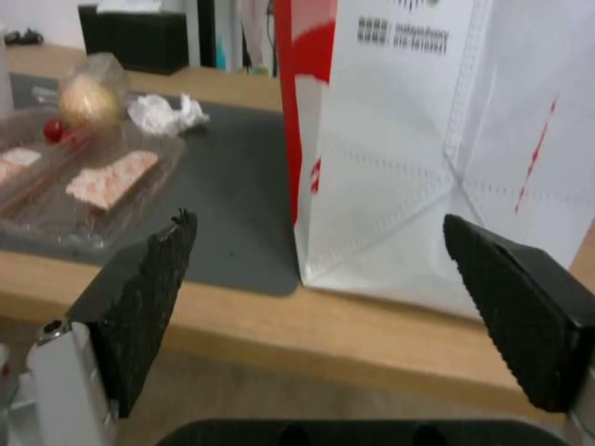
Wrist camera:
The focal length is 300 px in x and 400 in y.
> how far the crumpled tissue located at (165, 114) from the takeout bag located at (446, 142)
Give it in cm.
39.6
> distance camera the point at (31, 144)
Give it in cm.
38.8
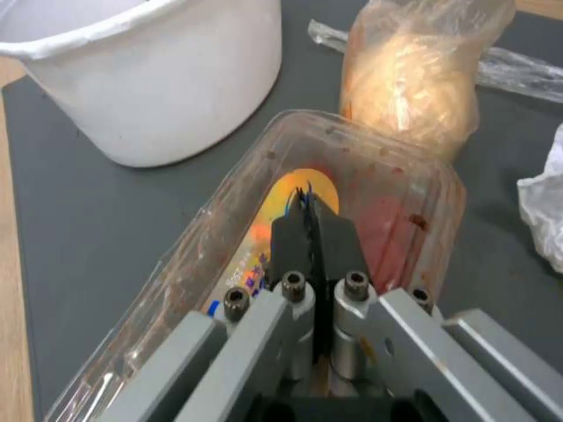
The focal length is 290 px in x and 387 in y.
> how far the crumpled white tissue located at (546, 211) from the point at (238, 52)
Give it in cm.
18.2
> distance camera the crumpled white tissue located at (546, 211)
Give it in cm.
11.8
